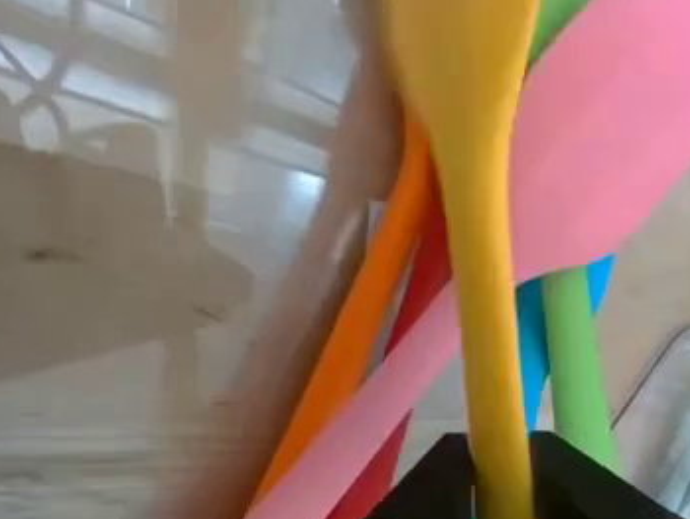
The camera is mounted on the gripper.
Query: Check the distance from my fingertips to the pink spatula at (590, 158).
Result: 5.6 centimetres
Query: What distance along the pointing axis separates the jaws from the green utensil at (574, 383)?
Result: 2.1 centimetres
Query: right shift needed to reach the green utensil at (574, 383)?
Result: yes
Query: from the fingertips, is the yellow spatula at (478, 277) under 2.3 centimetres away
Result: no
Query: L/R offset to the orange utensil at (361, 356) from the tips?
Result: left by 2.5 centimetres
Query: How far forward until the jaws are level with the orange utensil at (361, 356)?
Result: 2.5 centimetres
